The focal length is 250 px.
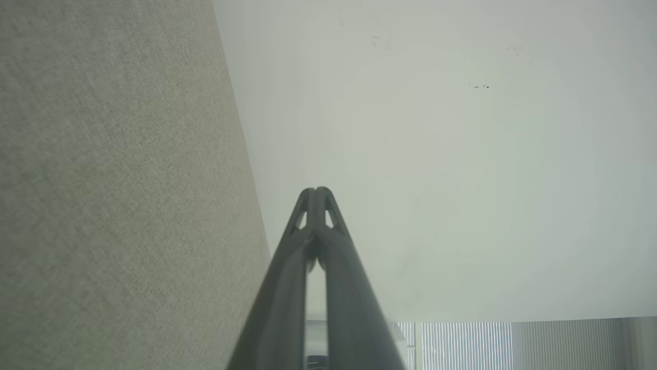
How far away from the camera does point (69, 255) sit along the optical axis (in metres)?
0.125

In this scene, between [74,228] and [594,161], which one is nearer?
[74,228]

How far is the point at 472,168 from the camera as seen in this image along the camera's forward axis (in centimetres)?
60.6

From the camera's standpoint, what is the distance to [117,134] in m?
0.150

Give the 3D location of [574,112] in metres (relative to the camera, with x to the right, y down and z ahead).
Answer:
(0.535, -0.139, 0.524)

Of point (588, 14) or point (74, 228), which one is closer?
point (74, 228)

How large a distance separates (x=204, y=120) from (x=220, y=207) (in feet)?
0.314

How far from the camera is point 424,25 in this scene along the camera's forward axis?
0.485 meters

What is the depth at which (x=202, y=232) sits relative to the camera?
24.4 centimetres

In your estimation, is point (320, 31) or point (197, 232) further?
point (320, 31)

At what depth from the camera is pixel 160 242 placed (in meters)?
0.189

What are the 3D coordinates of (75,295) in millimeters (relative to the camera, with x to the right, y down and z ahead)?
(-139, 66, 129)

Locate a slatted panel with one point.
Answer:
(462, 344)

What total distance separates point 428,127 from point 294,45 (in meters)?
0.343

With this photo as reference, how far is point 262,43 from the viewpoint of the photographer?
536 millimetres

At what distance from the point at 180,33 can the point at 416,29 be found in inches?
17.45

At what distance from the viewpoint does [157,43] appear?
7.11 inches

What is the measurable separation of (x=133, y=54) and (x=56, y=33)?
48 mm
